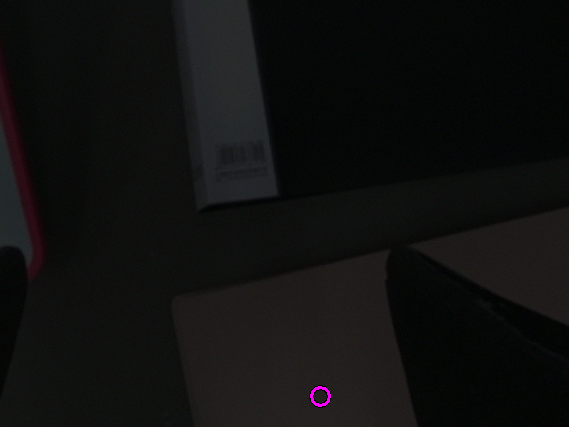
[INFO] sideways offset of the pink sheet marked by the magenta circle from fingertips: right by 0.054 meters
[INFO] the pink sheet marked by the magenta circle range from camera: 0.300 meters
